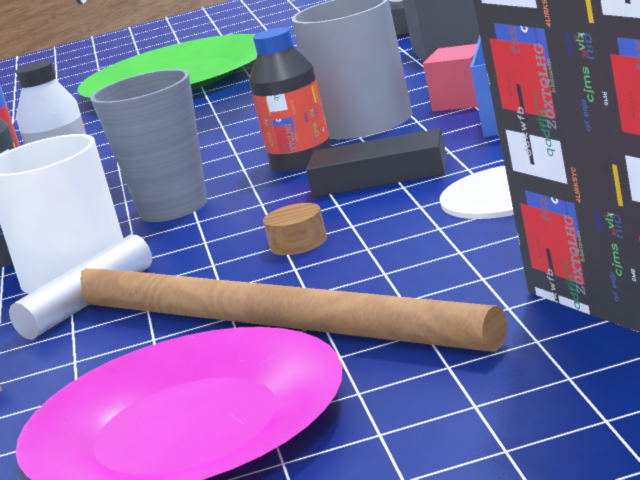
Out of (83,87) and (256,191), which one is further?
(83,87)

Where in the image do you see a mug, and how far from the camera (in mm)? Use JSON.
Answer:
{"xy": [355, 65], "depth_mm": 1176}

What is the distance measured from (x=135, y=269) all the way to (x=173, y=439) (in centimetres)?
26.2

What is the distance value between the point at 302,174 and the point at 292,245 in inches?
6.78

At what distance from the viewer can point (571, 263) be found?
0.786 meters

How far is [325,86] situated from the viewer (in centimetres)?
119.1

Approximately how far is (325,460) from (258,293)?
0.179 m

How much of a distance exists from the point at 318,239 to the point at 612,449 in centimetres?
36.6

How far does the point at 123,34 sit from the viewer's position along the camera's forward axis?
6.088ft

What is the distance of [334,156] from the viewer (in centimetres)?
108.4

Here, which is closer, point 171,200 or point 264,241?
point 264,241

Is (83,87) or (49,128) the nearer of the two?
(49,128)

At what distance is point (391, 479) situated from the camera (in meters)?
0.675

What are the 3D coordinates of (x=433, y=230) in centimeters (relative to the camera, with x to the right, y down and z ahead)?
(7.6, -0.6, 96.1)

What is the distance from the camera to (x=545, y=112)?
0.755m

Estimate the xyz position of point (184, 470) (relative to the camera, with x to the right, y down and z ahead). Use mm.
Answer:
(-67, 113, 707)

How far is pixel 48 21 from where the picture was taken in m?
5.528

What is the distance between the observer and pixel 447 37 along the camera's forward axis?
136.4cm
